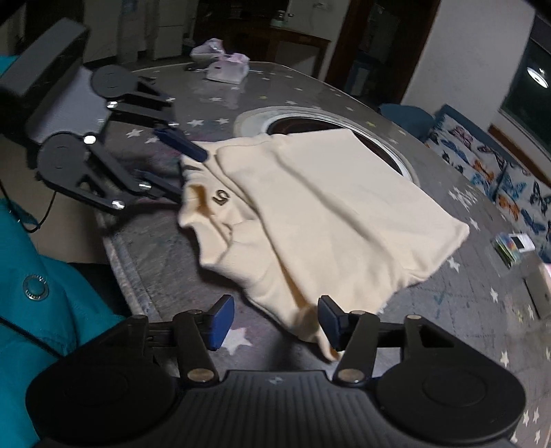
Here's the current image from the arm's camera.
Comparing point (308, 46) with point (344, 298), the object at greater depth is point (308, 46).
The camera sees point (442, 322) at a depth of 20.6cm.
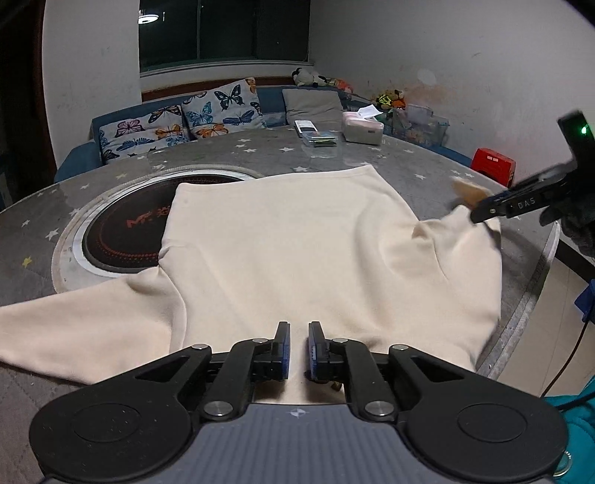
Comparing point (328, 27) with point (97, 82), the object at greater depth is point (328, 27).
The camera sees point (209, 456) at a depth of 4.4cm.
